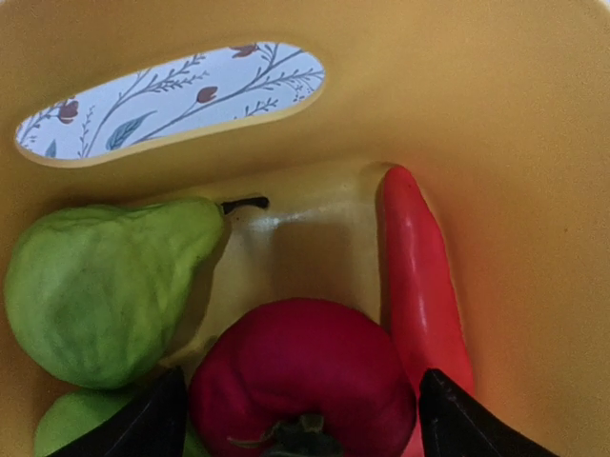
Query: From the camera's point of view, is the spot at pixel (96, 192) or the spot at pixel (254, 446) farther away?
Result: spot at pixel (96, 192)
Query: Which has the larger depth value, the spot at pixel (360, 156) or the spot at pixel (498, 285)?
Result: spot at pixel (360, 156)
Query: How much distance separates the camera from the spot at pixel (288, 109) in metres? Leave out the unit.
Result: 0.081
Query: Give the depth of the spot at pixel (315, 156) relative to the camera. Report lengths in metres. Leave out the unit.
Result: 0.119
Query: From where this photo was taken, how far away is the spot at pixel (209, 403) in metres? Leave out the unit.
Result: 0.078
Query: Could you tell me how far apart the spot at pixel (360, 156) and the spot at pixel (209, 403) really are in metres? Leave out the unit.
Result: 0.100
